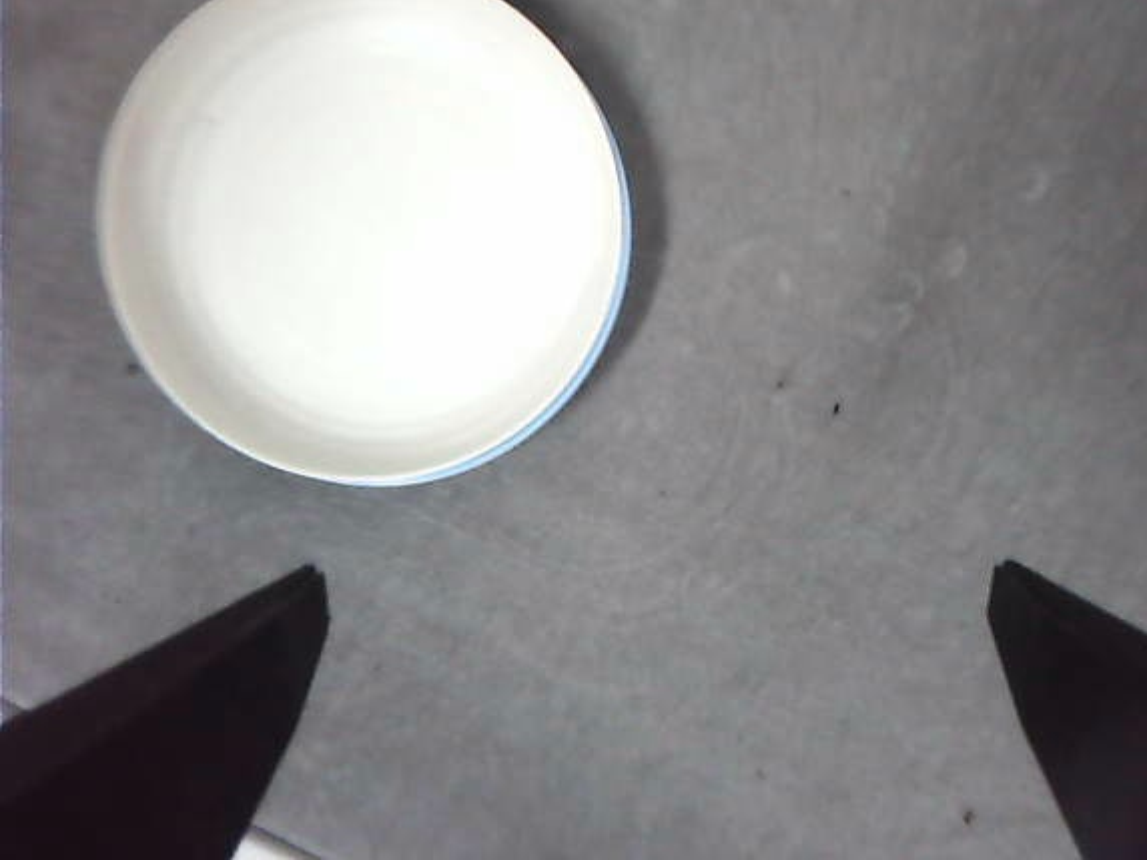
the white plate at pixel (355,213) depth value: 0.37 m
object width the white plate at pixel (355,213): 0.21 m
